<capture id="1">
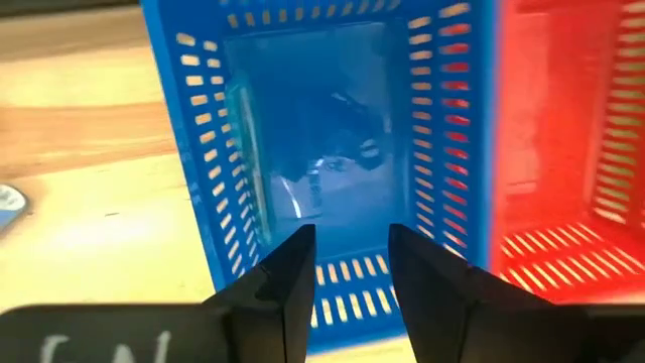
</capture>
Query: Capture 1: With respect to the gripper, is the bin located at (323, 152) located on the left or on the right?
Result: left
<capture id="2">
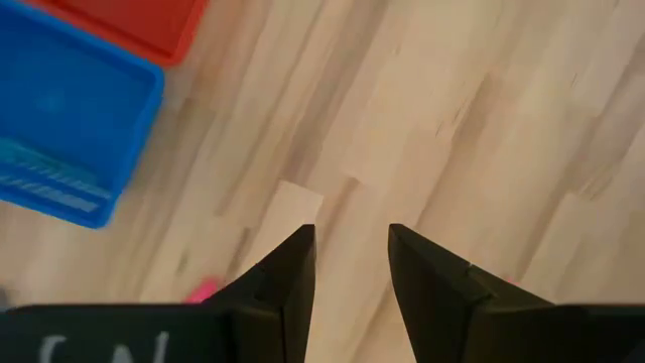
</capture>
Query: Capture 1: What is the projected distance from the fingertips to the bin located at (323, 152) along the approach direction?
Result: approximately 7.0cm
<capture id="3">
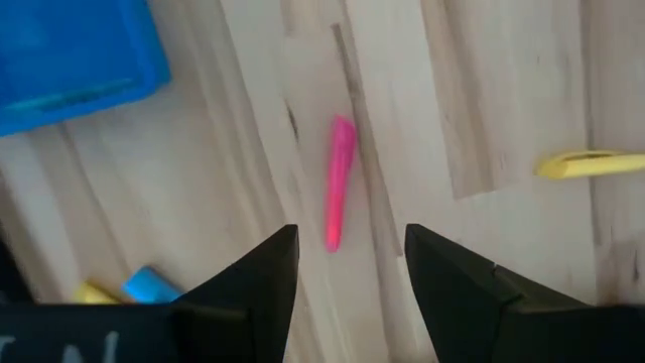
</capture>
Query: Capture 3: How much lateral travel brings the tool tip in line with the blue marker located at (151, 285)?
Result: left 12.4cm
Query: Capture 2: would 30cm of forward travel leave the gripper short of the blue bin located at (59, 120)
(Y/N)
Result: N
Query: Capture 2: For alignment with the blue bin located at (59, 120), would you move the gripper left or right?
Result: left
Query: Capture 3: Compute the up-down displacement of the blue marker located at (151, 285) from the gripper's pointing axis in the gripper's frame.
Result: down 7.9cm
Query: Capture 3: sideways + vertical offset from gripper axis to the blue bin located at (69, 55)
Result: left 16.0cm; up 6.2cm
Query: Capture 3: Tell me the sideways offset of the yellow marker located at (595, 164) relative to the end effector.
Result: right 16.3cm
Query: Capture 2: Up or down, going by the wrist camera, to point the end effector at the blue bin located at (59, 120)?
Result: up
